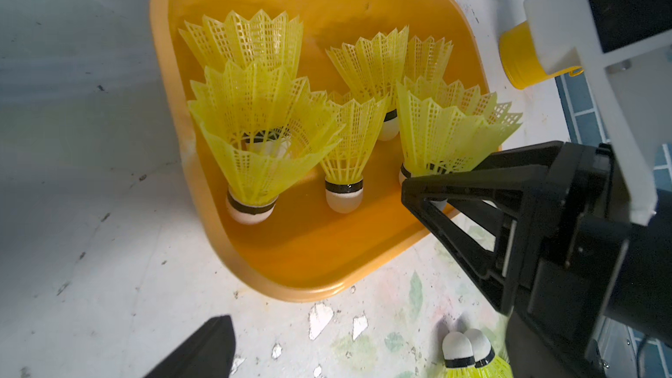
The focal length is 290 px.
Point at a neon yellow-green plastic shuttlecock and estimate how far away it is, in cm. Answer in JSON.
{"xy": [270, 128], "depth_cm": 16.4}
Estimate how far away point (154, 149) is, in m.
0.158
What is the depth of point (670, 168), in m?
0.525
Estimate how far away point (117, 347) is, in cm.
13.6
